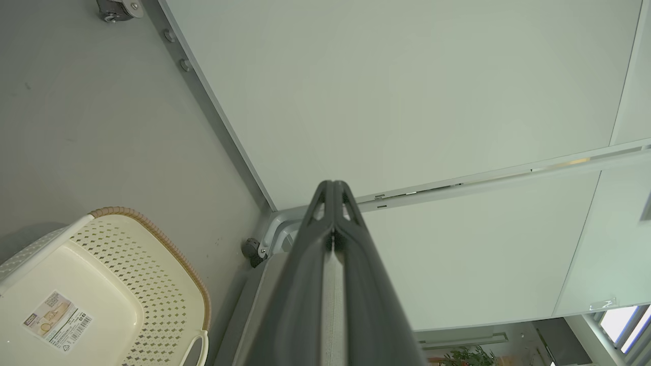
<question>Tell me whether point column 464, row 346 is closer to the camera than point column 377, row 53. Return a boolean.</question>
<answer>False</answer>
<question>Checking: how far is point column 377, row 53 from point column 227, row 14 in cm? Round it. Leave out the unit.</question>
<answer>40</answer>
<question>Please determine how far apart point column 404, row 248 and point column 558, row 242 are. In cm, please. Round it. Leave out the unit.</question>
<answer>60</answer>
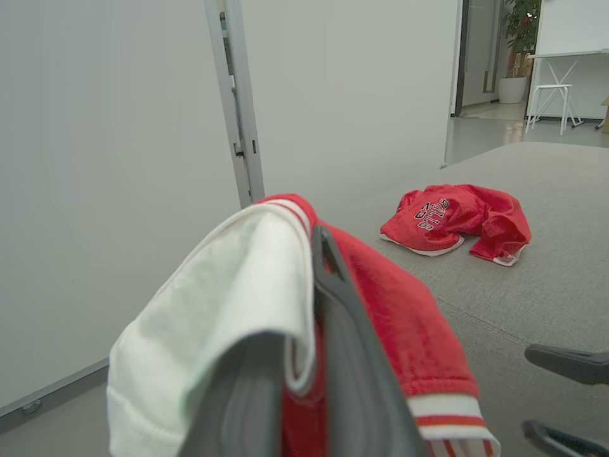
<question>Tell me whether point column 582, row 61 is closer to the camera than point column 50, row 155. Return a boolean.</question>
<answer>False</answer>
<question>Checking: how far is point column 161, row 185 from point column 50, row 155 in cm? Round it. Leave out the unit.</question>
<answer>21</answer>
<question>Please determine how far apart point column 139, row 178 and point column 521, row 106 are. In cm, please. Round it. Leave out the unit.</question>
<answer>470</answer>
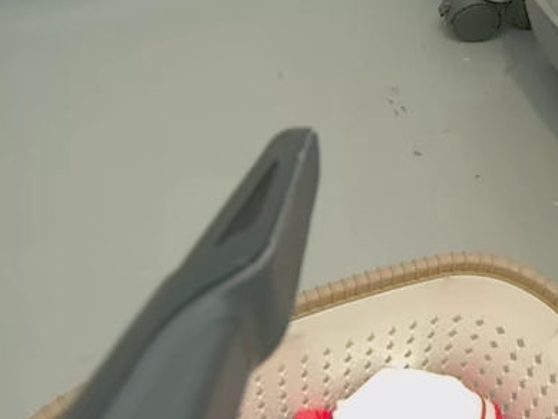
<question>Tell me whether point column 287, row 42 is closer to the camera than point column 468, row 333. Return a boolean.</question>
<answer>False</answer>
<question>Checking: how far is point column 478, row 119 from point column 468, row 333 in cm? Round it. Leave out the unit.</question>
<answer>28</answer>
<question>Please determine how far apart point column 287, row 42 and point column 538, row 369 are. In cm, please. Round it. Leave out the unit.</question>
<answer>42</answer>
